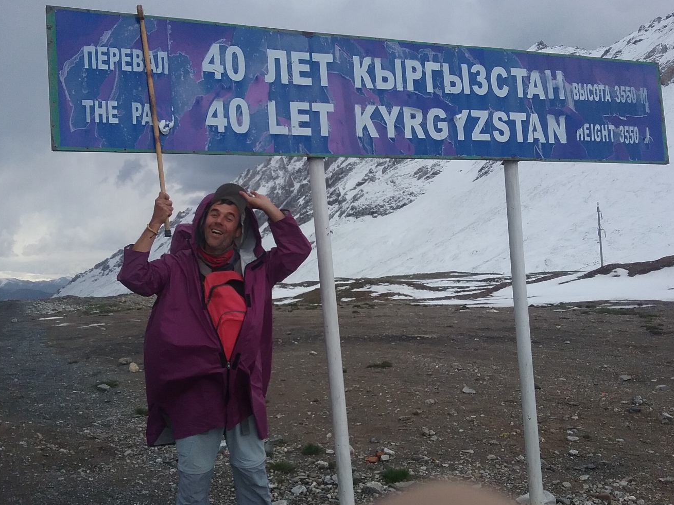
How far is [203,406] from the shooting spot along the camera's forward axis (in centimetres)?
308

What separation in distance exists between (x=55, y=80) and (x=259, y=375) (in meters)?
2.07

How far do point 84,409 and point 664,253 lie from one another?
71.7m

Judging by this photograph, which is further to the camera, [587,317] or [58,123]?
[587,317]

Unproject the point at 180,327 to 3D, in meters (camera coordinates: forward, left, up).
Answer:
(3.06, 0.78, -0.38)

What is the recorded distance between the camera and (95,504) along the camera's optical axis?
505cm

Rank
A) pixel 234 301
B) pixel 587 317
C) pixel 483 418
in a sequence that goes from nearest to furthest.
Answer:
pixel 234 301 < pixel 483 418 < pixel 587 317

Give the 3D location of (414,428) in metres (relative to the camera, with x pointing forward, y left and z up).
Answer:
(7.41, -0.93, -2.12)

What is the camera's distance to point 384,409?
8.52 meters

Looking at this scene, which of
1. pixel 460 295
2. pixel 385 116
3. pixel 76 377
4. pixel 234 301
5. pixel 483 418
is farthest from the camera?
pixel 460 295

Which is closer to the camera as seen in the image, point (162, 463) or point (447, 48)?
point (447, 48)

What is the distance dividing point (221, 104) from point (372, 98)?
104cm

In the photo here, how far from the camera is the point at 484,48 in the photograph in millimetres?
4594

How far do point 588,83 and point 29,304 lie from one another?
58.2 m

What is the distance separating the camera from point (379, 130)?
420cm

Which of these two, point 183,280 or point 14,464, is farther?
point 14,464

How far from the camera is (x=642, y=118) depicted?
5.15 meters

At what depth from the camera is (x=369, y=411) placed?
849 cm

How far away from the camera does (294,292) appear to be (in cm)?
6965

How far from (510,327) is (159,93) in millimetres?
17492

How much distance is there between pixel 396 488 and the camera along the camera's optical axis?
5229 millimetres

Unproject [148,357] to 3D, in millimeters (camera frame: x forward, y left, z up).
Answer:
(3123, 968, -539)

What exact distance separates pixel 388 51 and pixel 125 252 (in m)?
2.32
